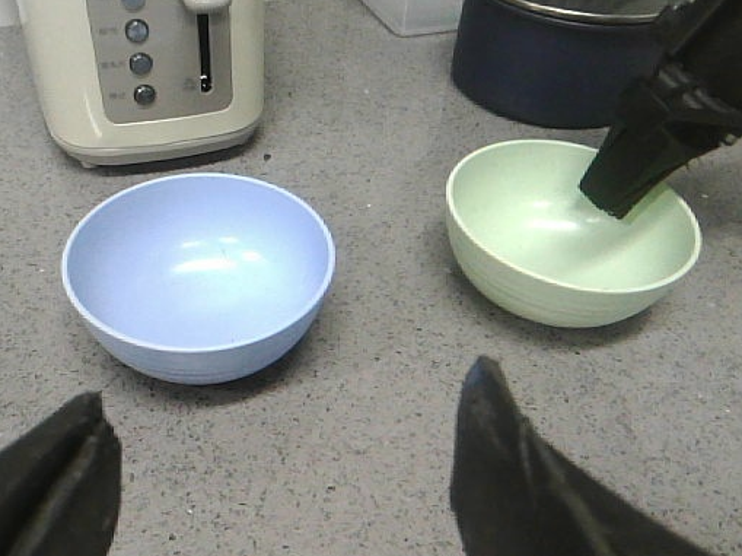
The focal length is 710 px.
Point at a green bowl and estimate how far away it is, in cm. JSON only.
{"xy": [564, 263], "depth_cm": 43.7}
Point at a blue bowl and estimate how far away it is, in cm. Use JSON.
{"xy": [198, 273], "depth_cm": 40.7}
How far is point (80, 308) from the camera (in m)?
0.32
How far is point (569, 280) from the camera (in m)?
0.42
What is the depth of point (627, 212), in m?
0.41
